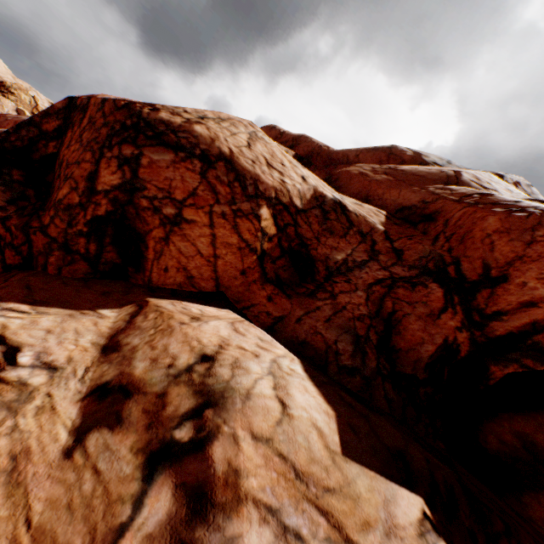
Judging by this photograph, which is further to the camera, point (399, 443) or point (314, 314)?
point (314, 314)

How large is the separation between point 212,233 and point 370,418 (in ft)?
19.7

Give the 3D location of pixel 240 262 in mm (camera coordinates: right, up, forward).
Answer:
(-945, 298, 8281)

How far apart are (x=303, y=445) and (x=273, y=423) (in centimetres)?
54

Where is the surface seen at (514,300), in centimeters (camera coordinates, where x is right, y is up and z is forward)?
(699, -82, 784)

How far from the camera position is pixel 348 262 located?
9.31 metres

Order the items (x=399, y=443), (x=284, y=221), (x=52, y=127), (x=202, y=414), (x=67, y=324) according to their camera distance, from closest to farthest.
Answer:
1. (x=202, y=414)
2. (x=399, y=443)
3. (x=67, y=324)
4. (x=284, y=221)
5. (x=52, y=127)

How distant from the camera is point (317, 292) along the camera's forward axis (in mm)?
8969

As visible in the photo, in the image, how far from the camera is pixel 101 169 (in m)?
7.73

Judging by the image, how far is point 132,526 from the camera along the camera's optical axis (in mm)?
2920

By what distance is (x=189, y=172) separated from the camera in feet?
26.3

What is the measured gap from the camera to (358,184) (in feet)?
50.4

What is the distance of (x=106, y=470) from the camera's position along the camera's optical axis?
334cm

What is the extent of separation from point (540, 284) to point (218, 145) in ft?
33.0

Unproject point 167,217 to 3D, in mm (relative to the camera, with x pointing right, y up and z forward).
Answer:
(-2977, 1555, 7715)

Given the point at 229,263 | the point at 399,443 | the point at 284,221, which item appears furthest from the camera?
the point at 284,221

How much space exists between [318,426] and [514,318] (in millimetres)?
7198

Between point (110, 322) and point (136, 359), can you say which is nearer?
point (136, 359)

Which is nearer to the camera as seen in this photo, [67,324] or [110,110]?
[67,324]

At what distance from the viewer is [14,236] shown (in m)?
7.77

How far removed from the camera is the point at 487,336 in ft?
27.0

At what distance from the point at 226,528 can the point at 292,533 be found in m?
0.79

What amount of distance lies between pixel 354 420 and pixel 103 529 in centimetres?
370
